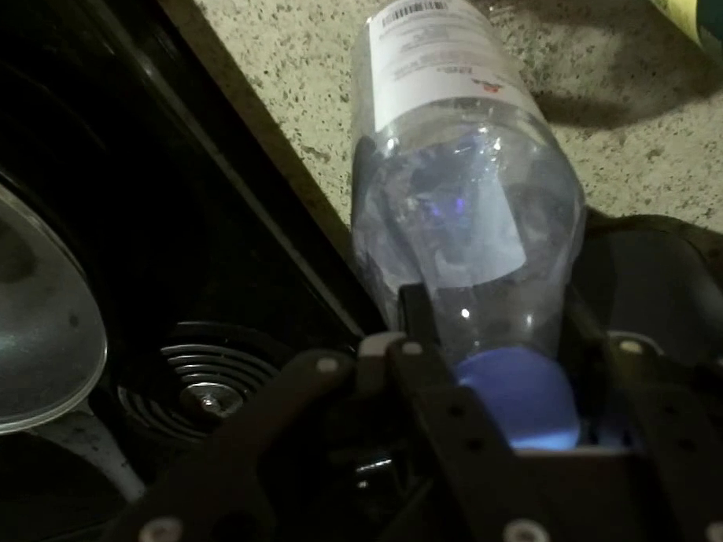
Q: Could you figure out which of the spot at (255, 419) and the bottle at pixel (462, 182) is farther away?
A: the bottle at pixel (462, 182)
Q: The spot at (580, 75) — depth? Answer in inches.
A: approximately 14.5 inches
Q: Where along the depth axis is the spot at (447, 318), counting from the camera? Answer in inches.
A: approximately 6.1 inches
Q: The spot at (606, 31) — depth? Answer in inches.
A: approximately 13.7 inches
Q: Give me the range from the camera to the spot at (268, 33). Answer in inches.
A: approximately 13.7 inches
